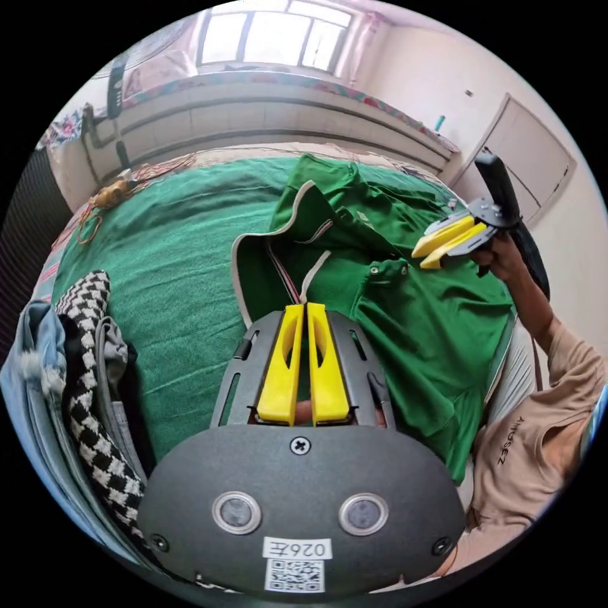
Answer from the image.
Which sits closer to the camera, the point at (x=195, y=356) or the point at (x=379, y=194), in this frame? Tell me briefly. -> The point at (x=195, y=356) sits closer.
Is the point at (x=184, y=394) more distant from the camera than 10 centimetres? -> yes
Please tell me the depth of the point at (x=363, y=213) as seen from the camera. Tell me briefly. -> 39.1 centimetres or so.
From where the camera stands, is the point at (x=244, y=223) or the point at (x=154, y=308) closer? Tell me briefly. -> The point at (x=154, y=308) is nearer.
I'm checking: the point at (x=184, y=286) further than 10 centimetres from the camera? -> yes
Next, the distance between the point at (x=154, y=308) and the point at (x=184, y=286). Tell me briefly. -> Around 5.8 centimetres.
